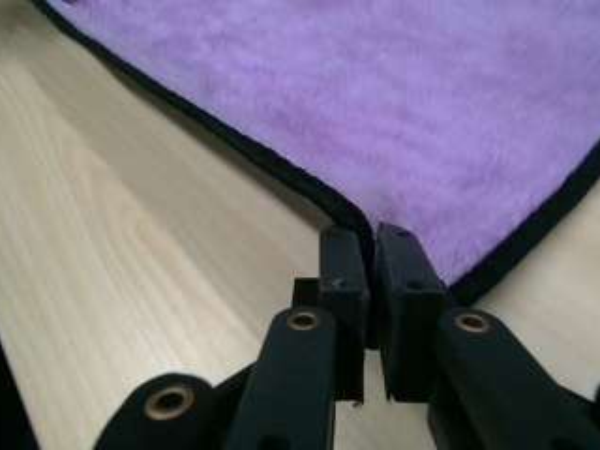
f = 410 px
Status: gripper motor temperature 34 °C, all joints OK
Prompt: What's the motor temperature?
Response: 34 °C

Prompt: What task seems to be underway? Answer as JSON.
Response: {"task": "gripping or lifting a cloth by its edge near a corner, perhaps to fold or move it"}

Prompt: Where along the depth axis is the spot at pixel x=229, y=315, counting from the camera? Report lengths in cm. Roughly is fine.
Response: The spot at pixel x=229, y=315 is at a depth of 15 centimetres.

Prompt: what is distance of the spot at pixel x=23, y=179 to the camera
Report lengths in cm. Roughly is fine.
Response: In this image, the depth of the spot at pixel x=23, y=179 is roughly 22 centimetres.

Prompt: What's the spatial distance between the spot at pixel x=23, y=179 and the cloth seen at x=452, y=104? Report lengths in cm. Roughly is fine.
Response: The segment joining the spot at pixel x=23, y=179 and the cloth seen at x=452, y=104 has a length of 22 centimetres.

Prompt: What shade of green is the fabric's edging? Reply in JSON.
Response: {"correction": "The edging is not green", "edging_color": "black"}

Prompt: What's the distance to the cloth seen at x=452, y=104 from the camera position? Report lengths in cm. Roughly is fine.
Response: The cloth seen at x=452, y=104 sits 18 centimetres from the camera.

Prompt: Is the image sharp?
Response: It is slightly soft and grainy, but the main things are still clear.

